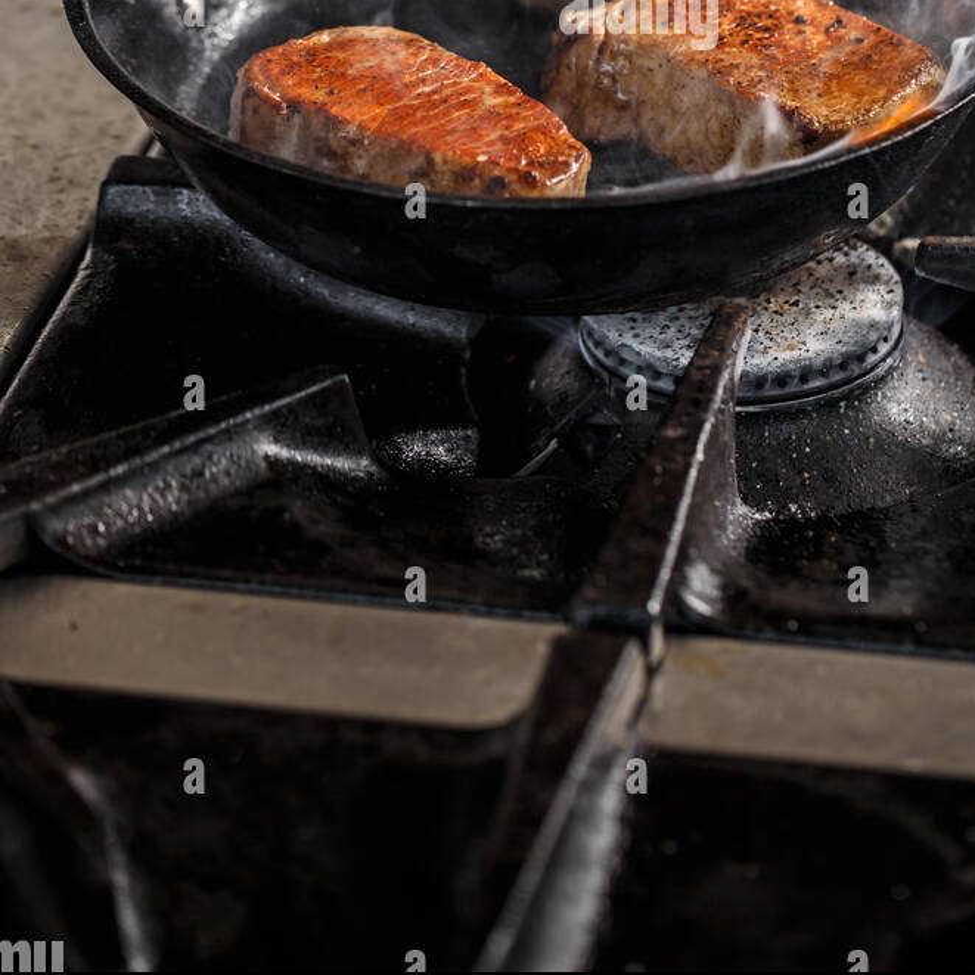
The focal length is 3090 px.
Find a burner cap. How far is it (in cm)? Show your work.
Location: (786, 335)
Edge pixels: (589, 359), (900, 310)
Span in pixels = sqrt((900 - 589)^2 + (359 - 310)^2) = 315 px
Actual span: about 8.4 cm
Depth = focal length * actual span / span in pixels = 3090 * 8.4 / 315 = 82.4 cm
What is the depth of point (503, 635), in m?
0.71
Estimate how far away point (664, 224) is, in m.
0.74
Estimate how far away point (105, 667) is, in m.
0.70
